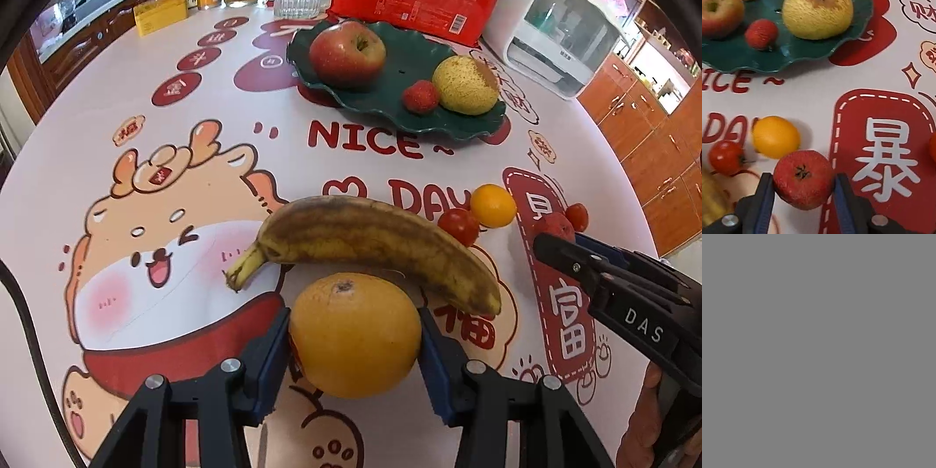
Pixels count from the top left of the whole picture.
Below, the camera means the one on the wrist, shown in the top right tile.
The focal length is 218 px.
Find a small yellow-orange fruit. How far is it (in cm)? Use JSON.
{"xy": [775, 137], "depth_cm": 15.1}
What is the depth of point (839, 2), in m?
0.182
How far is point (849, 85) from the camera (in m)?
0.198
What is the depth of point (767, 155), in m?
0.157
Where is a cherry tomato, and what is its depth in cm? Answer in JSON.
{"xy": [726, 157], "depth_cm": 15.3}
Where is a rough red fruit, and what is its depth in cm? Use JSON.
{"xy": [804, 179], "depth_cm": 11.0}
